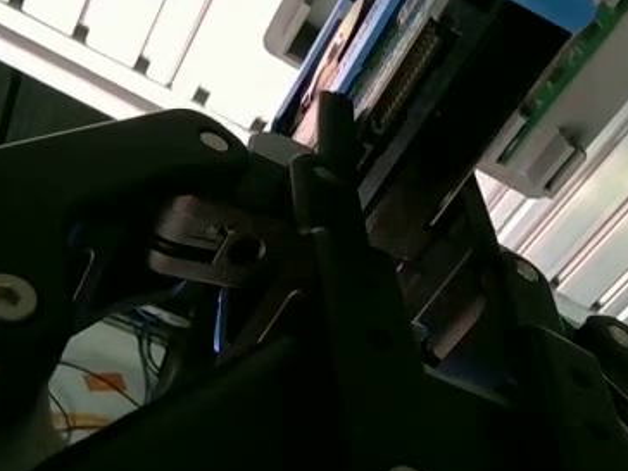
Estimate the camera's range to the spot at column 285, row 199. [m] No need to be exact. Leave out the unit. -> 0.12
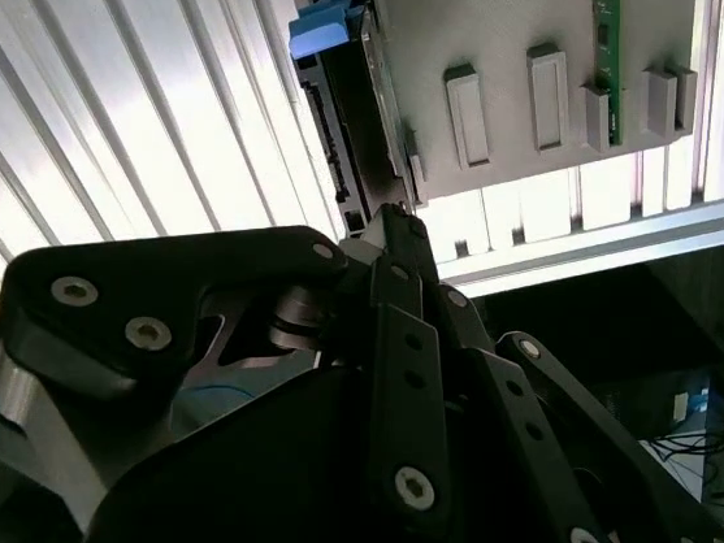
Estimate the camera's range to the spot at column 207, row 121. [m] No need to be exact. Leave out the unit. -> 0.32
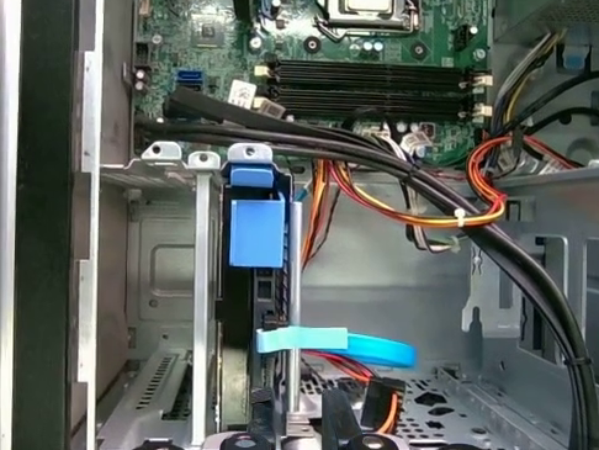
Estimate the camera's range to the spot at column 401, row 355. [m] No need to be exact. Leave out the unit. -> 0.19
